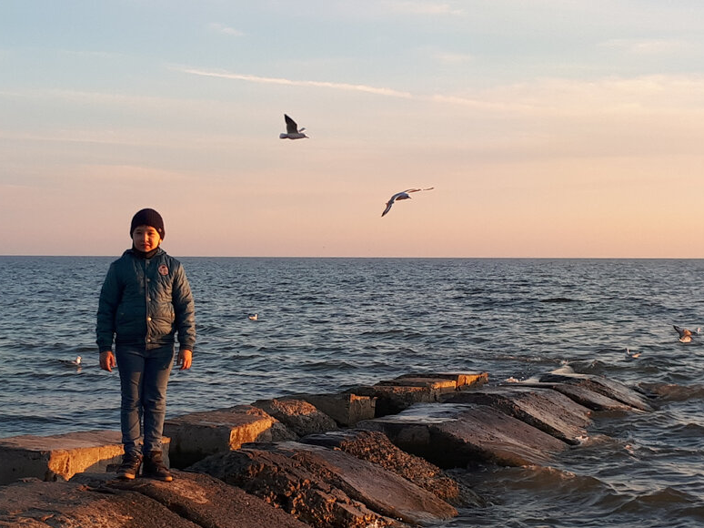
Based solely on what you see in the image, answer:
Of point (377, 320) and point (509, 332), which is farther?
point (377, 320)

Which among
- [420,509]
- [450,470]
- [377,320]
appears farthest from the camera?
[377,320]

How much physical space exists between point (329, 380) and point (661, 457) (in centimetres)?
874

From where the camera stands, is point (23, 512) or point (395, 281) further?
point (395, 281)

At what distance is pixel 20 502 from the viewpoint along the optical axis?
5.27 metres

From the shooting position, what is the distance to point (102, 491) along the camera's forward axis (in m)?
5.62

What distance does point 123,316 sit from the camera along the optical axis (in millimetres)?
5957

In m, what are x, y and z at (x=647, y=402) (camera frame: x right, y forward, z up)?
(4.63, 15.01, -2.19)

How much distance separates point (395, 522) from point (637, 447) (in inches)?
208

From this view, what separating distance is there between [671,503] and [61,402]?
1060 cm

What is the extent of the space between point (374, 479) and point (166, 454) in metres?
1.63

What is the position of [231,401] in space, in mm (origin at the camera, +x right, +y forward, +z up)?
(-2042, 15816, -2338)

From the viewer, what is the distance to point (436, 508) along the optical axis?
7.52m

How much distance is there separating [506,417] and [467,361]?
9860mm

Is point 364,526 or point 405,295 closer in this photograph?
point 364,526

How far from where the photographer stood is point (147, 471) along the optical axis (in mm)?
6065

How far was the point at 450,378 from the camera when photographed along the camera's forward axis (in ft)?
41.5

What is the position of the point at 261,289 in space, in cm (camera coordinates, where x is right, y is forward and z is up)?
(-619, 6411, -172)

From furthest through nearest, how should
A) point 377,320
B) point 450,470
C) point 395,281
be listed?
point 395,281
point 377,320
point 450,470

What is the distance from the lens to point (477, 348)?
23.9 metres

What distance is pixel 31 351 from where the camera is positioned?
904 inches

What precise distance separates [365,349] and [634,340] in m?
7.71

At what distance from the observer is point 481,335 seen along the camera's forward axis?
27.7 meters
